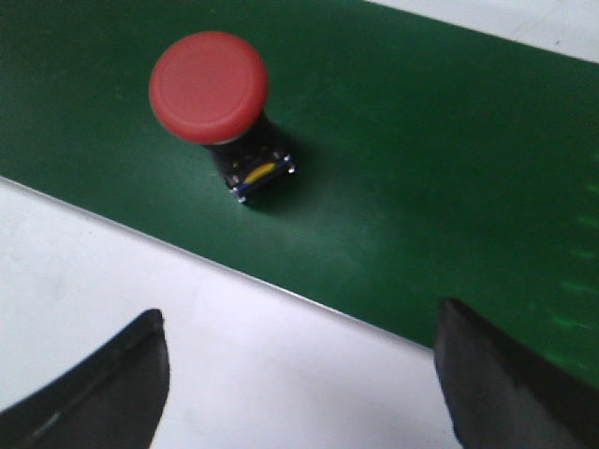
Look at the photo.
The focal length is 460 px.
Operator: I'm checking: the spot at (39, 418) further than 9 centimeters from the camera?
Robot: no
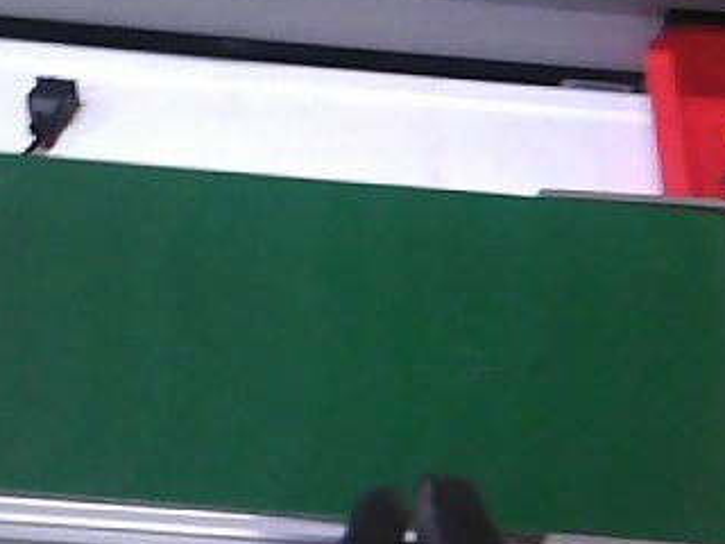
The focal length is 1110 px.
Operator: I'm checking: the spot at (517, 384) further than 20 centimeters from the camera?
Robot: yes
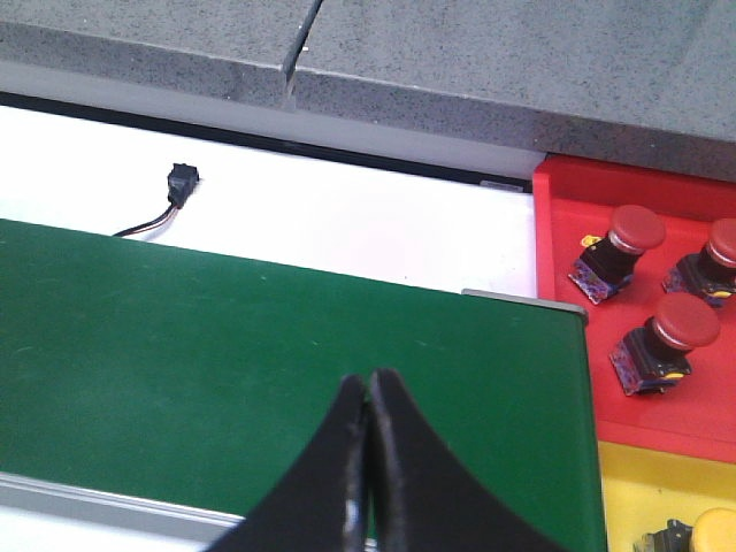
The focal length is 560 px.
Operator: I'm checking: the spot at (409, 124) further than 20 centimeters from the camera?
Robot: yes
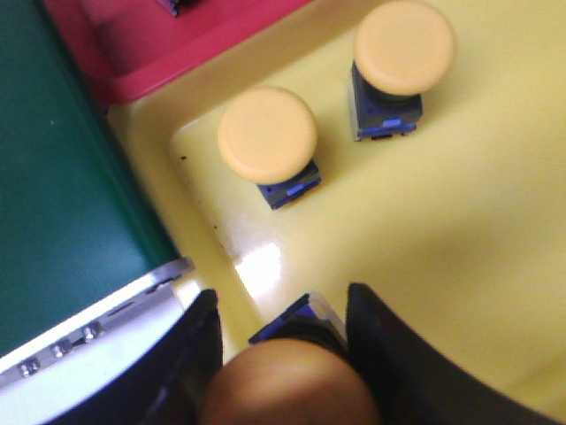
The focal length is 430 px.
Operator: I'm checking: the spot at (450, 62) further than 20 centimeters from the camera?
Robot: no
